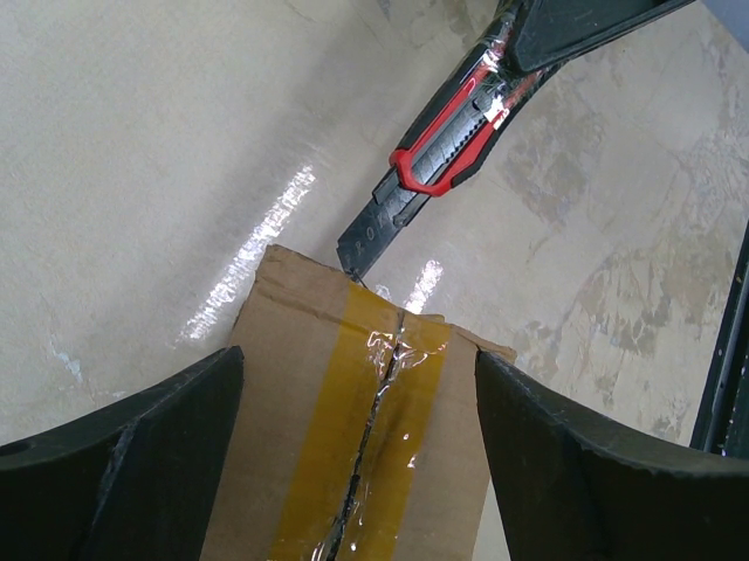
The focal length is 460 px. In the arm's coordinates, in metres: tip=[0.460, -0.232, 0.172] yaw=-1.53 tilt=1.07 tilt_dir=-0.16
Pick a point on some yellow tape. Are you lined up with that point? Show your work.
Yellow tape: pixel (363, 353)
Going straight down, the gripper lands at: (342, 360)
Error right in the image ~ 0.007 m
Error up in the image ~ 0.003 m
Image right, in the arm's axes = (cos(yaw), sin(yaw)) = (cos(-1.53), sin(-1.53)) = (0.041, -0.999)
Image up, in the arm's axes = (-sin(yaw), cos(yaw)) = (0.999, 0.041)
Move = error right * image right + error up * image up = 0.007 * (0.041, -0.999) + 0.003 * (0.999, 0.041) = (0.003, -0.007) m
New position = tip + move = (0.460, -0.232) + (0.003, -0.007) = (0.463, -0.239) m
Length of the move = sqrt(0.003**2 + (-0.007)**2) = 0.008 m
Lined up (within 0.02 m)? 0.008 < 0.02, so yes
